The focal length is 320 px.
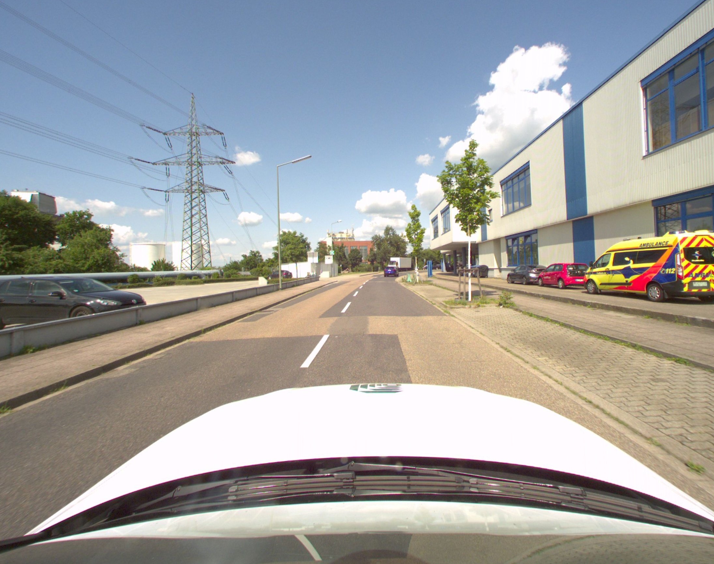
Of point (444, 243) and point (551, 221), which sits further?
point (444, 243)

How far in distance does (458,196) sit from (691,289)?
8.08m

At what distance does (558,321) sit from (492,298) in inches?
181

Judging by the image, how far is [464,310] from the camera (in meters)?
10.3

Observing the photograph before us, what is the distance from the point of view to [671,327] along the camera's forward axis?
5.98 metres

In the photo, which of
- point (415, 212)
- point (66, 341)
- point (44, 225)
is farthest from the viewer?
point (44, 225)

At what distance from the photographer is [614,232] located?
15.7m

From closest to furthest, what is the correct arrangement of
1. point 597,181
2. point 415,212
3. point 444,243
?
point 597,181, point 415,212, point 444,243

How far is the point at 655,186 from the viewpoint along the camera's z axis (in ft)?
41.6

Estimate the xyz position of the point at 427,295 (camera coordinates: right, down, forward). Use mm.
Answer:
(3684, 675, 16215)

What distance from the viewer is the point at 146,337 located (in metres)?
7.03

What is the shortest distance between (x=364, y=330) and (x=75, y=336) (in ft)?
20.0

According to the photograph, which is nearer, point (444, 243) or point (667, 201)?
point (667, 201)

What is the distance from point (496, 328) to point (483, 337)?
1053 mm

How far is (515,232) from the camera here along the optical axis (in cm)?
2671

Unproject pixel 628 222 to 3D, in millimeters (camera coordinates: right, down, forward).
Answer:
(13293, -2876, 14724)

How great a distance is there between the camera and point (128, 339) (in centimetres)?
690

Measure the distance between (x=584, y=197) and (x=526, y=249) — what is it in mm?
8945

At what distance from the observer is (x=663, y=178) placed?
1232cm

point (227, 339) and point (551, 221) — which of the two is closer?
point (227, 339)

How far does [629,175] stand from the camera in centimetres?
1406

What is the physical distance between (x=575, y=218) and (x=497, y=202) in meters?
13.0

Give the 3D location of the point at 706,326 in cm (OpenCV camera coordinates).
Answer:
(674, 84, 585)
